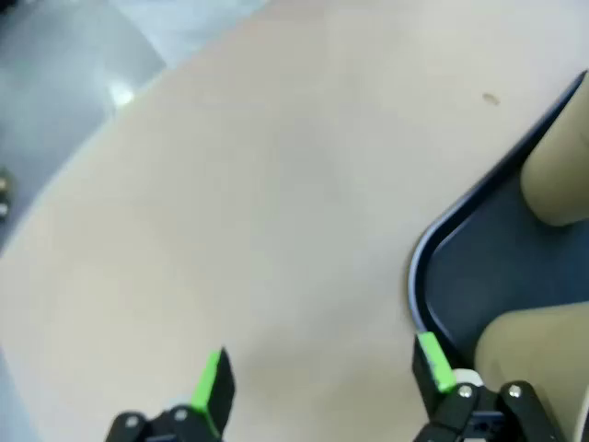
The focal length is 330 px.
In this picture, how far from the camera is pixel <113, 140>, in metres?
0.307 m
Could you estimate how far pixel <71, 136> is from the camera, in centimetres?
139.6 cm
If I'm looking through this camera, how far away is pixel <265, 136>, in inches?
10.6 in
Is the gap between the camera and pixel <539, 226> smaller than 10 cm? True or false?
false
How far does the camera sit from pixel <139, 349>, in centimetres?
26.0 cm
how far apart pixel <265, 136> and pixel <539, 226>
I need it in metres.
0.233 m
